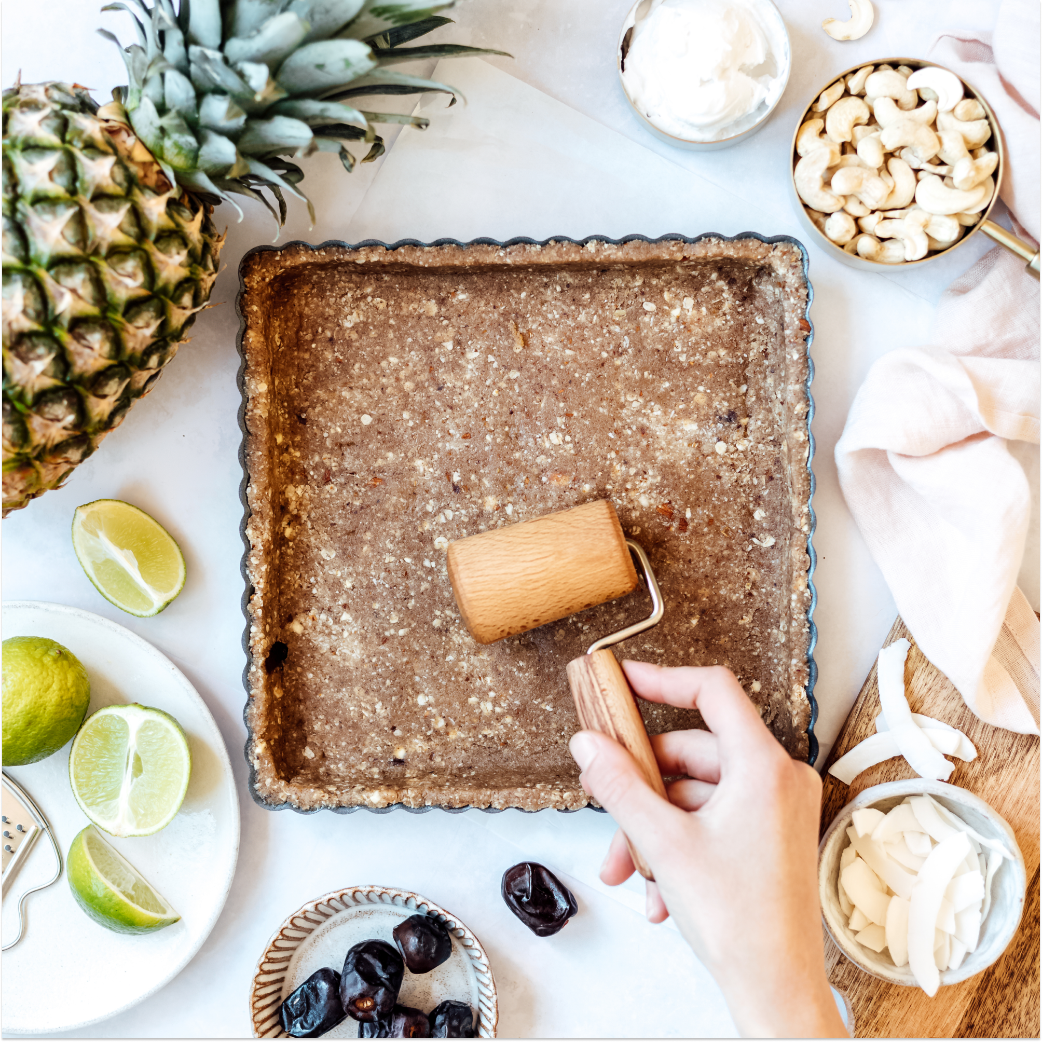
### To pick up the bowl of coconut flake at (x=920, y=882), how wide is it across?
about 0.085 metres

### distance from camera to the nut crust in pan?
about 0.437 metres

### The lime wedge at (x=131, y=769) width?
about 0.050 metres

### Please report the distance between the lens and the lime wedge at (x=131, y=769).
about 0.428 metres

### Would a 0.06 metres slot accommodate the medjool date at (x=370, y=979) widthwise?
yes

### What's the grasp width for the mini rolling pin at (x=551, y=593)?
about 0.071 metres

### Straight-line distance, the lime wedge at (x=131, y=769) to the bowl of coconut flake at (x=920, y=882)?
about 0.321 metres

